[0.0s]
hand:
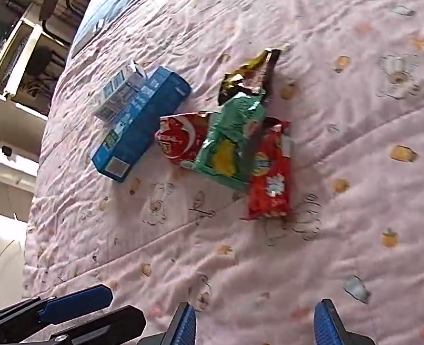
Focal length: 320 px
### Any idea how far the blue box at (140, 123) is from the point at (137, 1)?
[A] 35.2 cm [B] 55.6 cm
[B] 55.6 cm

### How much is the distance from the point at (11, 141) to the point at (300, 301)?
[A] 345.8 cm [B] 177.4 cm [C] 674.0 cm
[B] 177.4 cm

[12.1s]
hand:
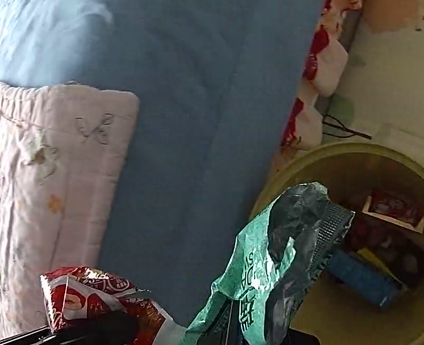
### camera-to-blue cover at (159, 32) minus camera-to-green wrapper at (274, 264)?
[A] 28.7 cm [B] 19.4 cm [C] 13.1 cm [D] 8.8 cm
[B] 19.4 cm

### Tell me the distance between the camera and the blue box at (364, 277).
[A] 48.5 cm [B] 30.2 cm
[A] 48.5 cm

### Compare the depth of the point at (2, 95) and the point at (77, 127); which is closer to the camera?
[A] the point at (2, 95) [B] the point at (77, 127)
[B] the point at (77, 127)

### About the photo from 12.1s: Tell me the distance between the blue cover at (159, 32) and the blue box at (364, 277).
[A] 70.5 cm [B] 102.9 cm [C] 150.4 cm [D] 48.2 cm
[D] 48.2 cm

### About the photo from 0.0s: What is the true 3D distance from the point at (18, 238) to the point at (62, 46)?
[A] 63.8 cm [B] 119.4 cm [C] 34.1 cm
[B] 119.4 cm

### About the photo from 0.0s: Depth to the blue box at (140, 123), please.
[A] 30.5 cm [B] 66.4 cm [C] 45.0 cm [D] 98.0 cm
[C] 45.0 cm

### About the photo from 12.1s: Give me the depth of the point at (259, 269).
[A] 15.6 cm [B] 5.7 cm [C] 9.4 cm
[C] 9.4 cm

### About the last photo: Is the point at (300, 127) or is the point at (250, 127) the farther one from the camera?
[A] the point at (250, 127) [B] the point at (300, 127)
[B] the point at (300, 127)

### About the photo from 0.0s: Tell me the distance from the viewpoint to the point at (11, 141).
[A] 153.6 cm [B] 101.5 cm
[A] 153.6 cm

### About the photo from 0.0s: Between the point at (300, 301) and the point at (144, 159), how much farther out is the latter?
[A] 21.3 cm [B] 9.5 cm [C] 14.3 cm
[A] 21.3 cm

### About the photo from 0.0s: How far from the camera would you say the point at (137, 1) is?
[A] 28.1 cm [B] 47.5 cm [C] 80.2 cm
[C] 80.2 cm

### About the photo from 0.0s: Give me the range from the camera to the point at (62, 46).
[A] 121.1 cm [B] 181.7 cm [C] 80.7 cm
[B] 181.7 cm

